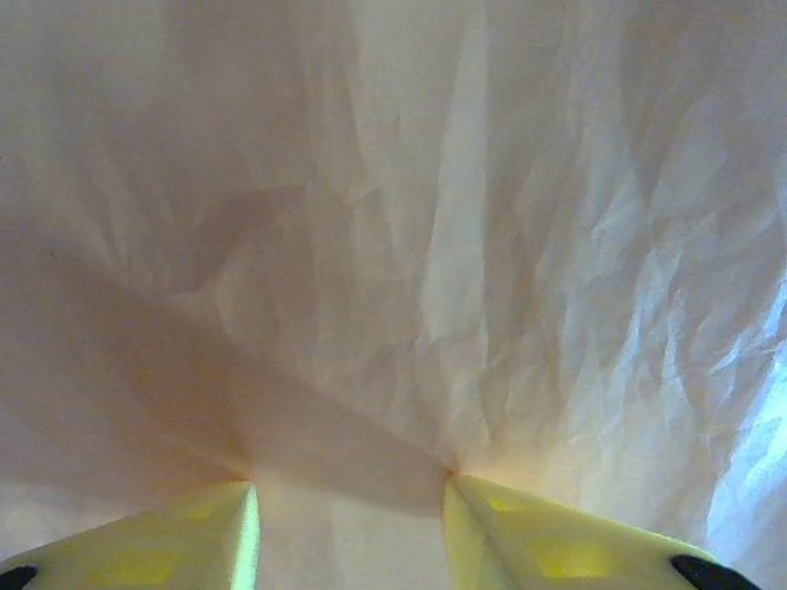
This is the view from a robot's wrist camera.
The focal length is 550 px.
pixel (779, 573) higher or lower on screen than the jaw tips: lower
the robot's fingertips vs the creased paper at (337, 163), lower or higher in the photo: lower
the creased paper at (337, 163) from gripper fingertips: 2.3in
